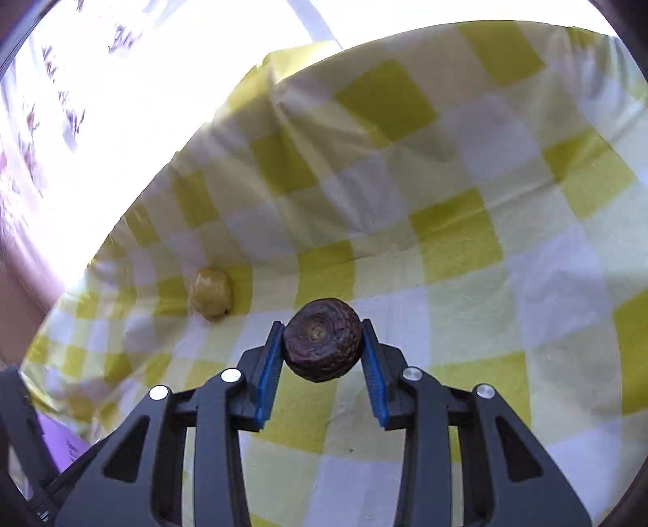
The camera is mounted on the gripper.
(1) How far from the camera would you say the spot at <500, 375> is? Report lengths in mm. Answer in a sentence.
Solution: The distance from the camera to the spot at <500, 375> is 98 mm.
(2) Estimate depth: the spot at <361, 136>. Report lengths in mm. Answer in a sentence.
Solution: The range from the camera to the spot at <361, 136> is 169 mm.
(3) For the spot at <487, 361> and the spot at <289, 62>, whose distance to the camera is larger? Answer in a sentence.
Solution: Of the pair the spot at <487, 361> and the spot at <289, 62>, the one farther out is the spot at <289, 62>.
